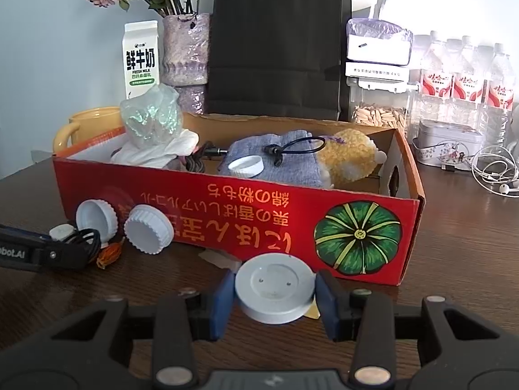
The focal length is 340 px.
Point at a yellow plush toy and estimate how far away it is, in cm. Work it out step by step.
Position in the image: (351, 155)
Edges: (338, 132), (359, 179)
Size in the image = sqrt((359 - 338)^2 + (179 - 132)^2) = 51 px
Physical size ≈ 5.3 cm
Depth = focal length * physical size / size in the image = 340 * 5.3 / 51 = 35.3 cm
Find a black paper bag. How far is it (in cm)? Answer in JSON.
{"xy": [280, 20], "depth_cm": 53.4}
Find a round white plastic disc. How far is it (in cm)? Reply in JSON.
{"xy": [275, 284], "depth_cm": 14.1}
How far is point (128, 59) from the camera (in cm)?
58.4
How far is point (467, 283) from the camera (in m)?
0.23
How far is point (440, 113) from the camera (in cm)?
54.7
